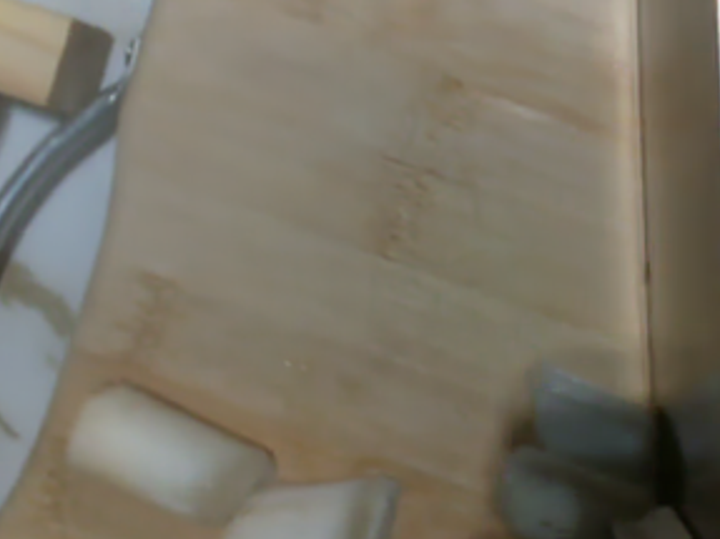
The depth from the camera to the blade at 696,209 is 6.4 inches.
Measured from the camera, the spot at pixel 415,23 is 9.3 inches away.
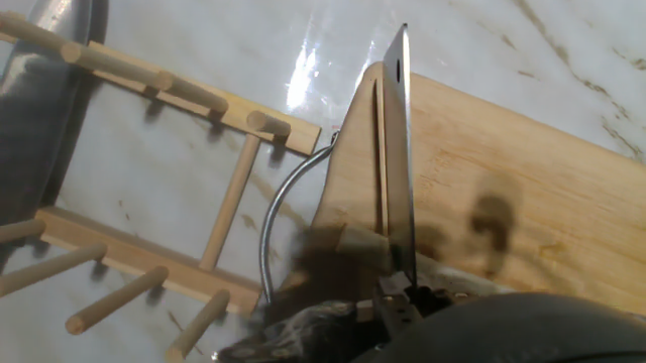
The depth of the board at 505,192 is 11.5 inches.
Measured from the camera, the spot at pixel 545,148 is 11.4 inches away.
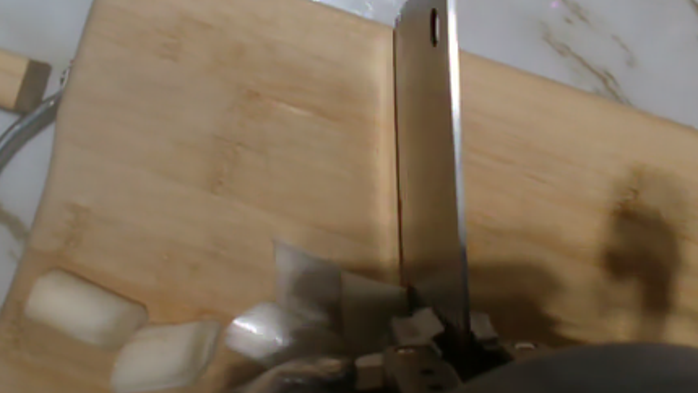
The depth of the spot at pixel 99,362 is 10.4 inches.
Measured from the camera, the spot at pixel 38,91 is 10.6 inches away.
